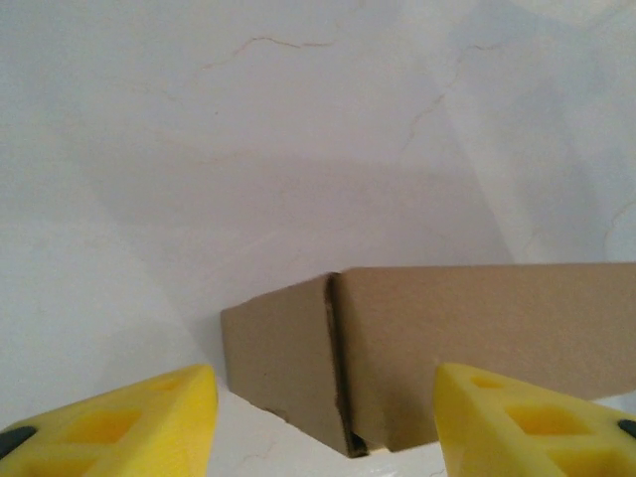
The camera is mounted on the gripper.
Please compute the straight-line distance between pixel 255,355 and pixel 41,424. Use cm. Reply in plain English.
Answer:
Close to 13.6cm.
How far is pixel 142,262 from me, looking through this camera, in cm? Reply in plain English.
Answer:
Looks like 23.9cm.
Which one is farther, camera-wise: pixel 41,424 or pixel 597,177? Reply in plain English.
Answer:
Pixel 597,177 is deeper.
Please tell me whether pixel 432,323 or pixel 243,225 is farther from the camera. Reply in plain English.
Answer:
Pixel 243,225 is more distant.
Tell me how far into the scene pixel 122,227 sits, measured from the camera. Use cm. Reply in plain English.
Answer:
Close to 23.9cm.
Tell me the distance from the viewpoint to pixel 255,355. Use cm. Reply in plain English.
Answer:
Pixel 255,355 sits about 19.8cm away.
Pixel 122,227 from pixel 597,177, distance, in cm? Reply in plain English.
Answer:
They're about 51.1cm apart.
If I drew a straight line from pixel 142,262 to pixel 243,225, how long would it be, in cm? Reply in plain English.
Answer:
Just about 6.9cm.
